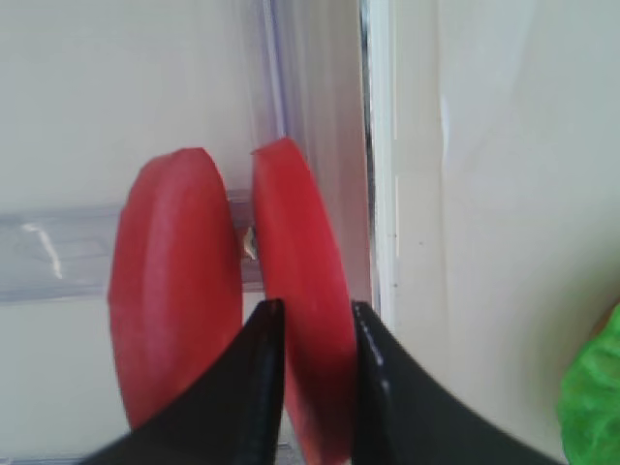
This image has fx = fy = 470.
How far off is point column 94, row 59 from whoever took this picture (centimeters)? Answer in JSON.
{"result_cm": 15.2}

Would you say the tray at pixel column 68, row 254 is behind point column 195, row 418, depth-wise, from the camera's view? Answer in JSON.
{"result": true}

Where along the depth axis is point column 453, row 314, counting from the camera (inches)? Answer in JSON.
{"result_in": 7.1}

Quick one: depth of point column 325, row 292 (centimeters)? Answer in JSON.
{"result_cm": 8.7}

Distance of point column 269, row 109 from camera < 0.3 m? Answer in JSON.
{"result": true}

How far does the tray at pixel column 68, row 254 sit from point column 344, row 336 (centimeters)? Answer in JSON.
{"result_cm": 13.1}

